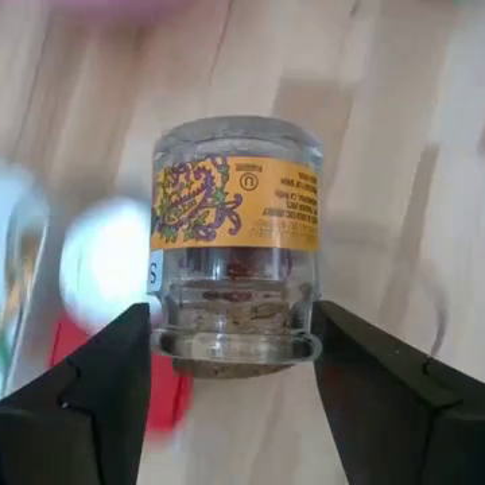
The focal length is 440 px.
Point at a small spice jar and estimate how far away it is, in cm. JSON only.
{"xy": [235, 240], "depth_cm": 8.6}
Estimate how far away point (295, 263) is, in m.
0.089
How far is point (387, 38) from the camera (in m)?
0.258
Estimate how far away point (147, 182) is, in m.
0.279
